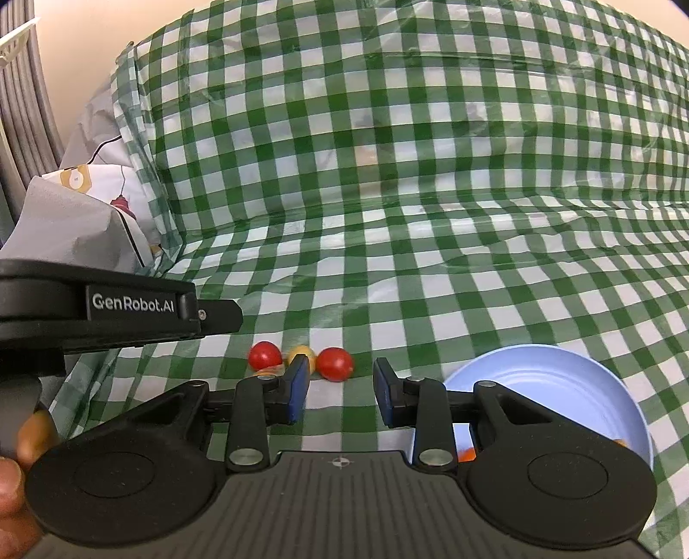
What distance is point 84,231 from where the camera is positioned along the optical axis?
31.8 centimetres

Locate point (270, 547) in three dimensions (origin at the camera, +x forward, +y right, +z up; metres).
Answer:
(0.035, -0.010, -0.038)

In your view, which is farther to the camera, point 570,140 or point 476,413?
point 570,140

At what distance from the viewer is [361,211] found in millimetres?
493

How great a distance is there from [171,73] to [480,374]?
1.988 feet

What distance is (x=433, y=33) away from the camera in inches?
14.30

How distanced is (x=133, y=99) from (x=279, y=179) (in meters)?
0.31

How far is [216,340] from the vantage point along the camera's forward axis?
33.0 centimetres

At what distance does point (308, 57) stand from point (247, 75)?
0.320 ft

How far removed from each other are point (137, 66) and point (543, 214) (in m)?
0.73

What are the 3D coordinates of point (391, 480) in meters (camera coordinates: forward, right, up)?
(0.051, 0.009, -0.035)

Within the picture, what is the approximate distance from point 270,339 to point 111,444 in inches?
10.90

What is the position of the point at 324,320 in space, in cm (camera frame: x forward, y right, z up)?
(33.1, -1.7, -3.3)

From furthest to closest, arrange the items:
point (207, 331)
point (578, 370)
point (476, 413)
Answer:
point (578, 370), point (207, 331), point (476, 413)

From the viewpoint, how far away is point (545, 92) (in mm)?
382

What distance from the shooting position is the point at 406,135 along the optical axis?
17.60 inches

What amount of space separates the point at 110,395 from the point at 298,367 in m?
0.30

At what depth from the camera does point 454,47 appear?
372 millimetres

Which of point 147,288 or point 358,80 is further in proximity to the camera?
point 358,80

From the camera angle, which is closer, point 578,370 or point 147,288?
point 147,288

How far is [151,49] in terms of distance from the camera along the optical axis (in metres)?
0.38

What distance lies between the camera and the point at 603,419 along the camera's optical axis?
185 mm

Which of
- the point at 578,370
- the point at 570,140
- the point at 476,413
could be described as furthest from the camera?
the point at 570,140
